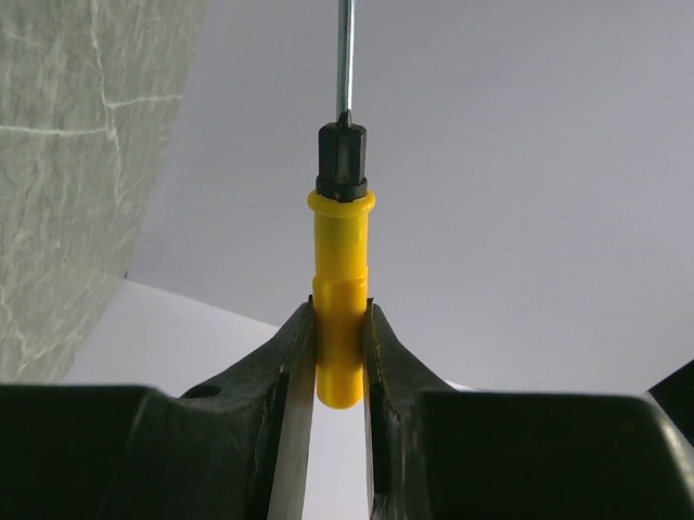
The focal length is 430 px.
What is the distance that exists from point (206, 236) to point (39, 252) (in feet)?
1.495

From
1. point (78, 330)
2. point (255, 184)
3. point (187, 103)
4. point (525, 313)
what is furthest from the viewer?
point (525, 313)

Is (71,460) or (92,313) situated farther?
(92,313)

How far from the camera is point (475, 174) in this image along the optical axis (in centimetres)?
68.8

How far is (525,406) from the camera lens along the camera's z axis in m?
0.034

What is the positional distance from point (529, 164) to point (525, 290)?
25.5 cm

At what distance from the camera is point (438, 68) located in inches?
24.07

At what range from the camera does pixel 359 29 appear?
0.580 metres

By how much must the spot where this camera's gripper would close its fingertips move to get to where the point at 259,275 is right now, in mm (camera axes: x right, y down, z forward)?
(-175, 16, 655)

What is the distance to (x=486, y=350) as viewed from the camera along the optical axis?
2.942 ft

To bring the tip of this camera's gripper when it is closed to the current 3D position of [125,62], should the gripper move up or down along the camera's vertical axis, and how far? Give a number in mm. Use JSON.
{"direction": "up", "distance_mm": 169}

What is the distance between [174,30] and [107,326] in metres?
0.478

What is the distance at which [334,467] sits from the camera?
684 mm

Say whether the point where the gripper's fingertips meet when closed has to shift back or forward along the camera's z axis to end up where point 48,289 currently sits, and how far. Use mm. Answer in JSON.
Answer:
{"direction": "forward", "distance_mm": 205}

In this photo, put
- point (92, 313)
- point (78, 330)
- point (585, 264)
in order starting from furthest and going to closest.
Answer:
point (585, 264) > point (92, 313) > point (78, 330)

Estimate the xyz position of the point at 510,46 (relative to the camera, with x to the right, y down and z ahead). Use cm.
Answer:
(21.6, -29.6, 59.3)

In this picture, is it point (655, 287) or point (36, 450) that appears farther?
point (655, 287)

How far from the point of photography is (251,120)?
2.144 ft

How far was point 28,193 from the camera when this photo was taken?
24.9 centimetres

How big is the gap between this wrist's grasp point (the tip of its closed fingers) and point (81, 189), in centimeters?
29.5

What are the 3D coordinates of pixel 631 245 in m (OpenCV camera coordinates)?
(0.489, -0.022, 0.749)

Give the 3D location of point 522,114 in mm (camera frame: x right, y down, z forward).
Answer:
(249, -214, 634)

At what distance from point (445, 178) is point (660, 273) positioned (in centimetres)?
45.4

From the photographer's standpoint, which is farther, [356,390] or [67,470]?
[356,390]

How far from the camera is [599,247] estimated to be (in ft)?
2.472

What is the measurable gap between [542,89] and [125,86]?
21.32 inches

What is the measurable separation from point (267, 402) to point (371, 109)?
24.59 inches
